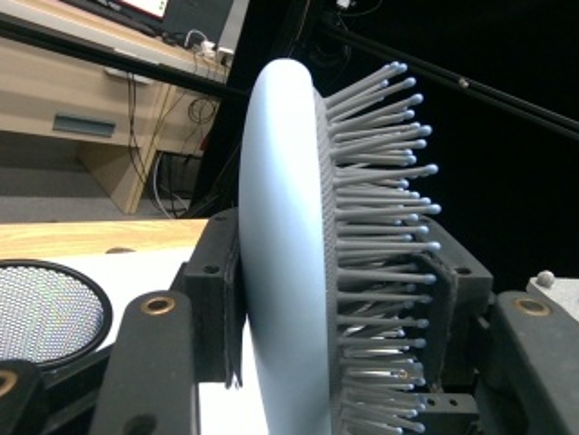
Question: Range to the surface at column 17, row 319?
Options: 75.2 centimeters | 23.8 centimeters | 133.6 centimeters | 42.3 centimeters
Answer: 23.8 centimeters

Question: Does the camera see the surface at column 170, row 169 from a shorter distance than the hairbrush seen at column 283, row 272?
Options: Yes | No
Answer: No

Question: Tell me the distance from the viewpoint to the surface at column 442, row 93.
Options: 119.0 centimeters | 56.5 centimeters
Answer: 119.0 centimeters

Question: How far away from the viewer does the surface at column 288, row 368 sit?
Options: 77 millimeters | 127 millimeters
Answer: 77 millimeters

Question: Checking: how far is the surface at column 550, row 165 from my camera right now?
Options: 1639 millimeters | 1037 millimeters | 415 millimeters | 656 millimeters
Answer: 1037 millimeters

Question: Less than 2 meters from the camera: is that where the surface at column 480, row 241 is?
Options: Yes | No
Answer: Yes

